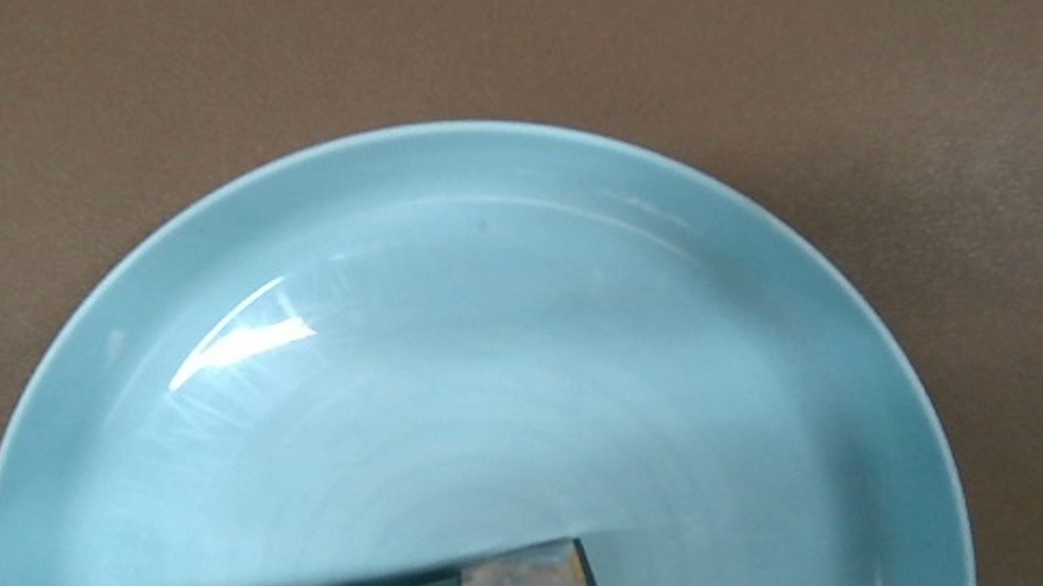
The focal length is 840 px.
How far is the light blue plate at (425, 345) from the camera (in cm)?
15.4
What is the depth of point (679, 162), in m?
0.166
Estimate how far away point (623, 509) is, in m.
0.168
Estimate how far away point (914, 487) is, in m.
0.158
